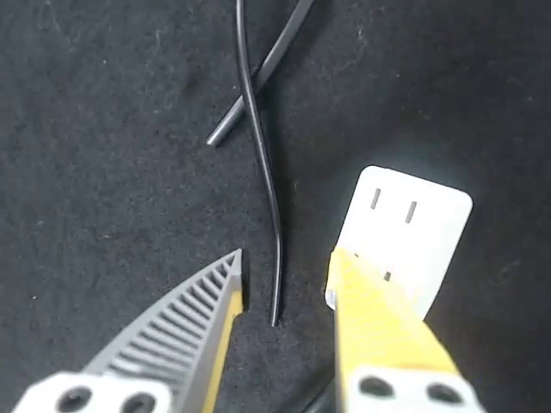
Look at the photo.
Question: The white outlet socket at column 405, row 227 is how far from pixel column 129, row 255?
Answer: 10.2 centimeters

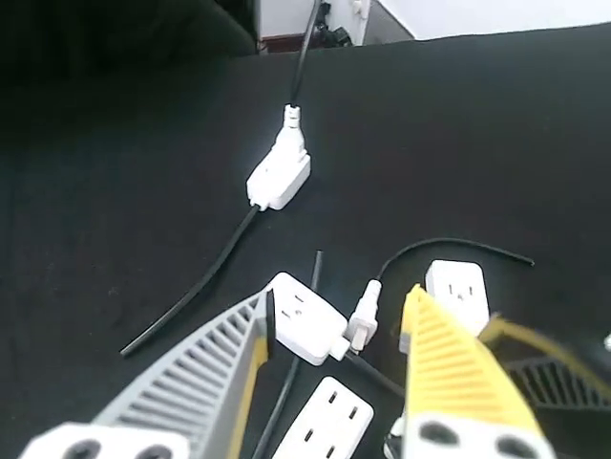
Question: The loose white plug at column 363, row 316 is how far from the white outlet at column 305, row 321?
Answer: 3.3 centimeters

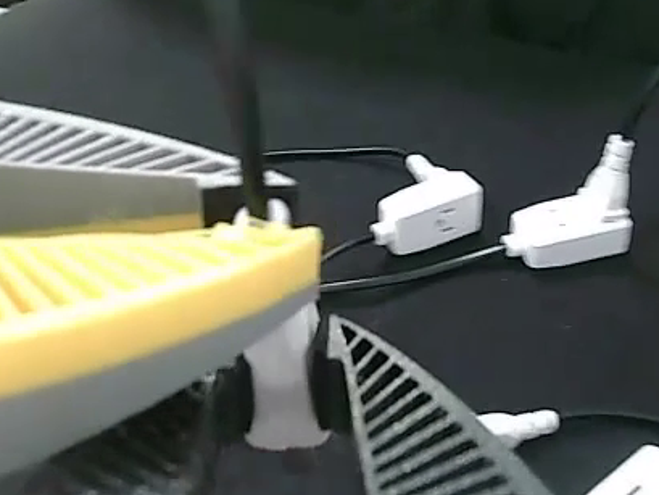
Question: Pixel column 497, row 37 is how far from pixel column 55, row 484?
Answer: 51.2 centimeters

